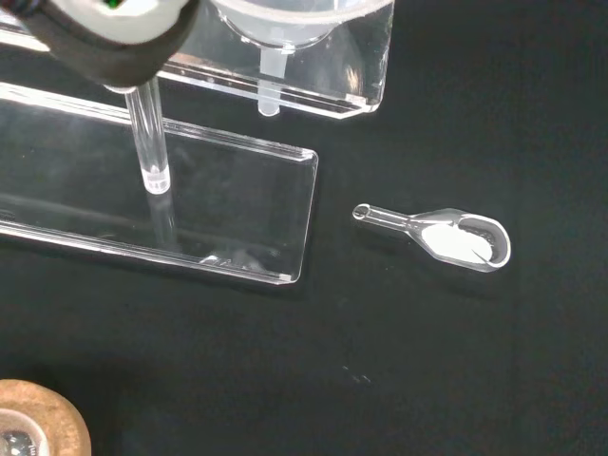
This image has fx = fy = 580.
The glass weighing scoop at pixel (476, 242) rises 20 millimetres from the tabletop.
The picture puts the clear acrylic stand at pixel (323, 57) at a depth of 205 millimetres.
